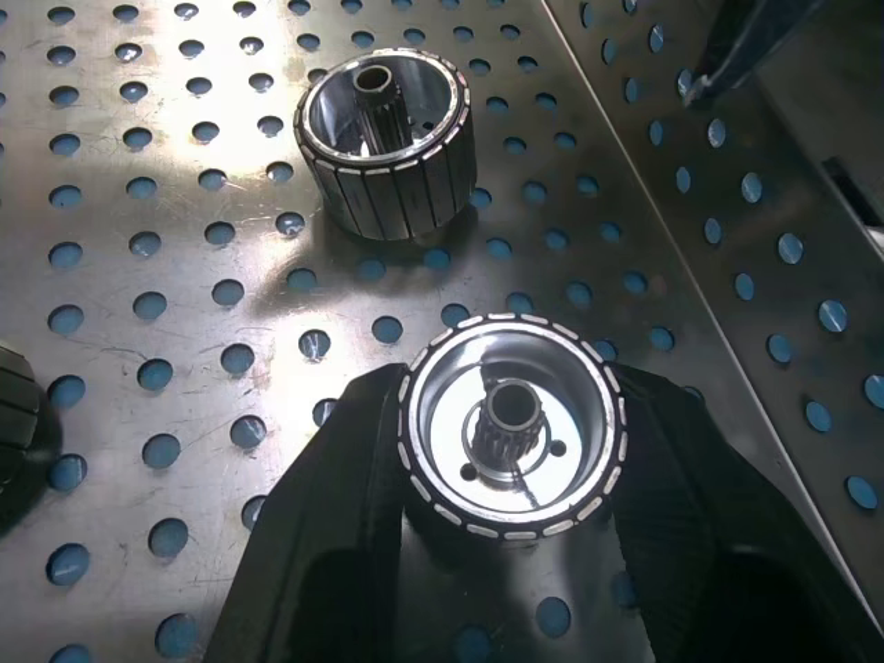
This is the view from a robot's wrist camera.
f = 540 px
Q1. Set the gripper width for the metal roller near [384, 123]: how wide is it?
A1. 1.4 inches or so.

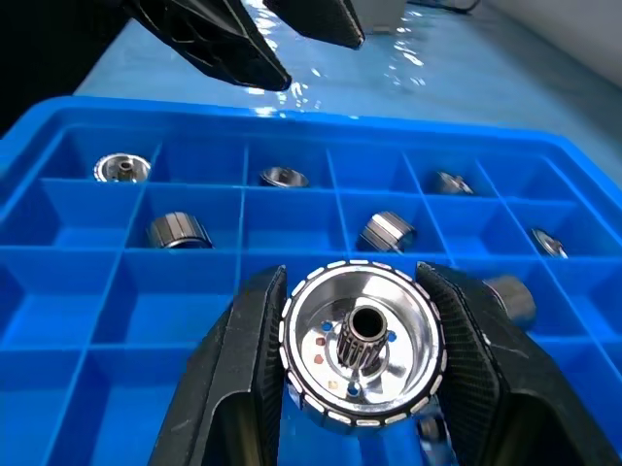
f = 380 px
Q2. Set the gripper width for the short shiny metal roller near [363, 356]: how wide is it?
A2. 1.3 inches or so.

